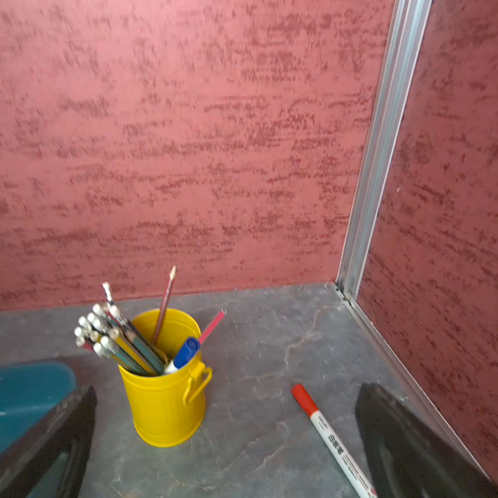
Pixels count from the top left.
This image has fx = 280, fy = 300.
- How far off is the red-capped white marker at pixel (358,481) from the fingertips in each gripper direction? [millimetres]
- 137 millimeters to the right, then 238 millimeters down, then 91 millimeters forward.
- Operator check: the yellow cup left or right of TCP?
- Left.
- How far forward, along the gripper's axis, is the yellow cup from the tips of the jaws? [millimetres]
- 126 millimeters.
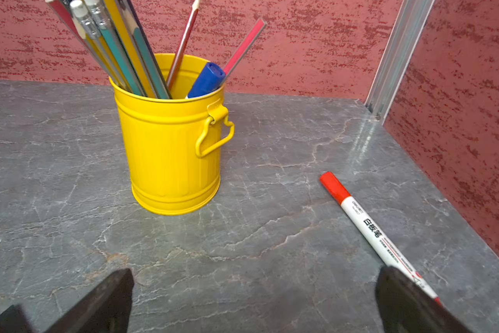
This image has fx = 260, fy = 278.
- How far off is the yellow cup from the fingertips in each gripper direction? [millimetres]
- 62 millimeters to the left, then 1 millimeter up, then 117 millimeters forward.
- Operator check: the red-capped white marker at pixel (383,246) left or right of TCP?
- Right.
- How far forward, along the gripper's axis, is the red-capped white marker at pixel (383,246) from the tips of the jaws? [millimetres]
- 104 millimeters.
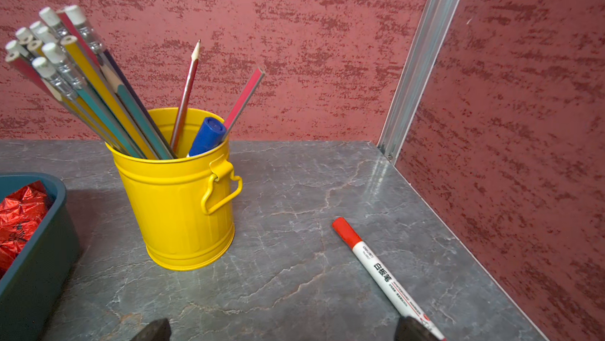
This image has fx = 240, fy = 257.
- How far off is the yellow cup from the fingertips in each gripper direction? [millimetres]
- 76 millimeters to the left, then 8 millimeters up, then 100 millimeters forward.
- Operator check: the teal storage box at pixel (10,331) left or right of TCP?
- Left.
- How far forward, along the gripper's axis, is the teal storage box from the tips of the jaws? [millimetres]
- 35 millimeters.
